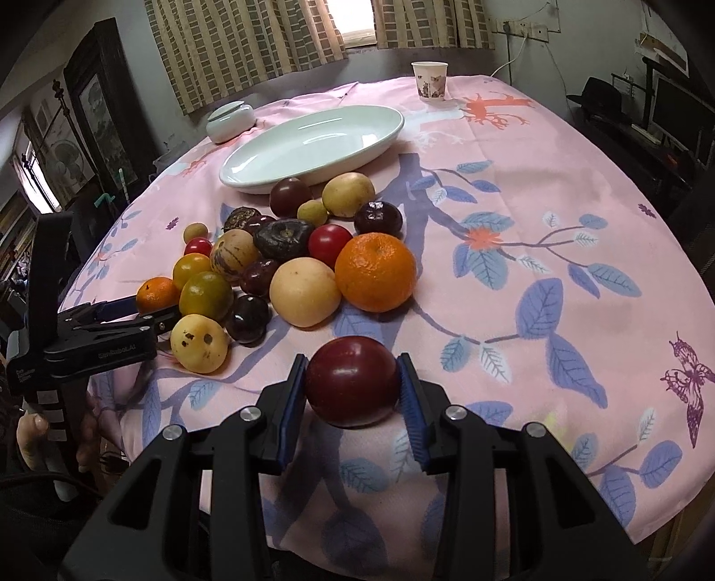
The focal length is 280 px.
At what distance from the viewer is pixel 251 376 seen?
148 mm

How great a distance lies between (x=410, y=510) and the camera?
0.271 ft

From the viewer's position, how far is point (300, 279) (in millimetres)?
155

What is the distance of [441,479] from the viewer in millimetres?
87

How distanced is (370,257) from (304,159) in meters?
0.255

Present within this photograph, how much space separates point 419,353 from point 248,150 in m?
0.397

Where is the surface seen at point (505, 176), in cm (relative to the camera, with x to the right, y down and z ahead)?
(14.5, -11.0, 21.7)

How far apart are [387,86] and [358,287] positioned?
0.671 metres

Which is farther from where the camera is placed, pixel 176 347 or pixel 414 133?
pixel 414 133

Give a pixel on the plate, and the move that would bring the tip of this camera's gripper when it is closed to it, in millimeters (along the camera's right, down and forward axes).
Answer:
[312, 138], offset (-65, -276, 249)

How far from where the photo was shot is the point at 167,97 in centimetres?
102.2

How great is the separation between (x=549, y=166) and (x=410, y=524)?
318mm

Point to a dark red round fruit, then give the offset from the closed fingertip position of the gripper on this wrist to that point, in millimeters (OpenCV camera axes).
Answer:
(350, 386), offset (-2, -3, -36)

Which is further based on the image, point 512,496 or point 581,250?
point 581,250

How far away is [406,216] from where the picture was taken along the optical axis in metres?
0.216

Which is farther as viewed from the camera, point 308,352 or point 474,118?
point 474,118

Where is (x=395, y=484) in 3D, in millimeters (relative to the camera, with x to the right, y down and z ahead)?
(16, 75, 88)

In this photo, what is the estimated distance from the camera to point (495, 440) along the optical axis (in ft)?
0.209

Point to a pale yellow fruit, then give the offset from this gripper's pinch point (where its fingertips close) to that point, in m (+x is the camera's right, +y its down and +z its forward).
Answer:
(306, 292), offset (-0.028, -0.036, 0.024)

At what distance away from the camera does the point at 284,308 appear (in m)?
0.156
